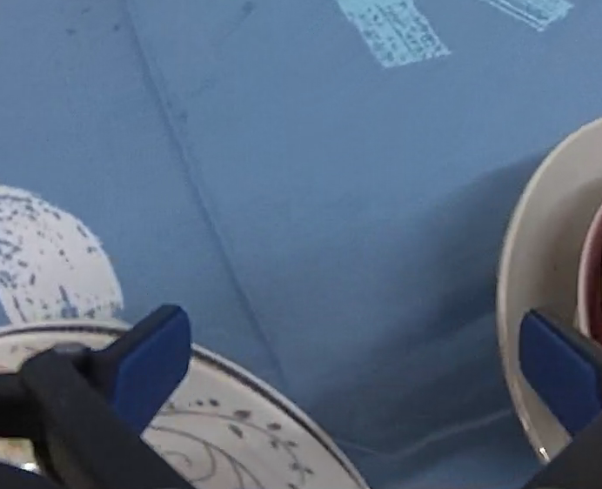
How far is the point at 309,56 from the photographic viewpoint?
26.2cm

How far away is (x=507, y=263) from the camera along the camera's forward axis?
17.0 centimetres

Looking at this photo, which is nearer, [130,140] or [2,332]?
[2,332]

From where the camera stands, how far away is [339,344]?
222mm

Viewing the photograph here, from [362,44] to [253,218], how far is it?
9.3 centimetres

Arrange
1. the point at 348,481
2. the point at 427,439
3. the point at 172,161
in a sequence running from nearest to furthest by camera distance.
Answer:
the point at 348,481
the point at 427,439
the point at 172,161

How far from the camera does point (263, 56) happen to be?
0.852 feet

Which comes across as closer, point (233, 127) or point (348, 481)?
point (348, 481)

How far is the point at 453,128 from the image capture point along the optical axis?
0.26m

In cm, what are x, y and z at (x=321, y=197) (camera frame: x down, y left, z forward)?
(-1.7, -0.8, 24.0)

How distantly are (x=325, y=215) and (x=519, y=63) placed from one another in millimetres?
119

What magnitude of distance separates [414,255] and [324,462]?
0.09 metres

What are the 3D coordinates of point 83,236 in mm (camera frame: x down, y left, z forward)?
(-2, 78, 225)

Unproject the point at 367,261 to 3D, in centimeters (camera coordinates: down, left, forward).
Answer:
(0.6, -2.4, 23.4)

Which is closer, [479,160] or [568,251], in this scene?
[568,251]

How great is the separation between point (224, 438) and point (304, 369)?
0.154 ft

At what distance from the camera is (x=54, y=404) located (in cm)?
8.6

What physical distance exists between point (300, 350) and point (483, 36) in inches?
6.45

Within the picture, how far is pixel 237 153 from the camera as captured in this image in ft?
0.80

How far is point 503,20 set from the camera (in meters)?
0.28

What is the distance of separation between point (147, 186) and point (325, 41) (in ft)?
0.32

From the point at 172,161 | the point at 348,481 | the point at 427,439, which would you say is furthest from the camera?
the point at 172,161

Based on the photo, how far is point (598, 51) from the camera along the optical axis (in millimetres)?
282
